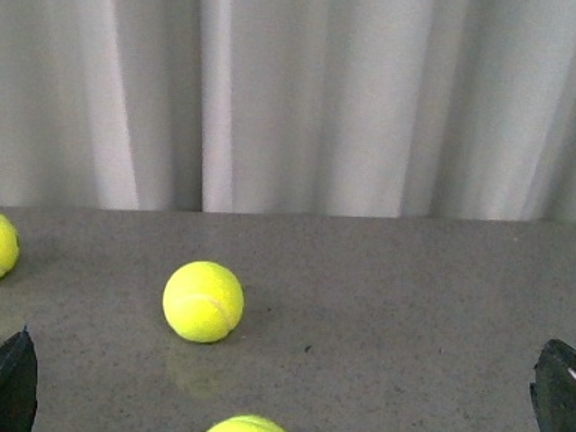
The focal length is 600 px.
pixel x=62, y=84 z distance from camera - 647 millimeters
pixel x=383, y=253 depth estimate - 651 millimeters
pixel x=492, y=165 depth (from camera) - 709 millimeters
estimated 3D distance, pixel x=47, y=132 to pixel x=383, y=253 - 407 millimeters
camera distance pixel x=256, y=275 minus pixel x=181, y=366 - 118 millimeters
